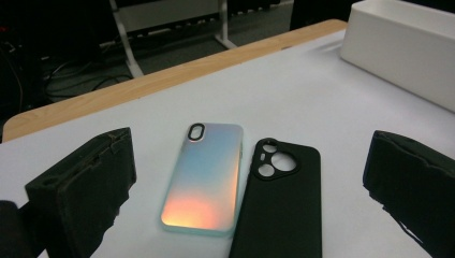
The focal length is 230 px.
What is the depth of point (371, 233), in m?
0.218
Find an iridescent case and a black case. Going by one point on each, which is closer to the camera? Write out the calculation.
Iridescent case: at (207, 177), depth ≈ 25.6 cm
Black case: at (281, 205), depth ≈ 22.9 cm
Comparison: 22.9 < 25.6
Answer: black case
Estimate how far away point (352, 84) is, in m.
0.395
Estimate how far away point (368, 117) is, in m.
0.334
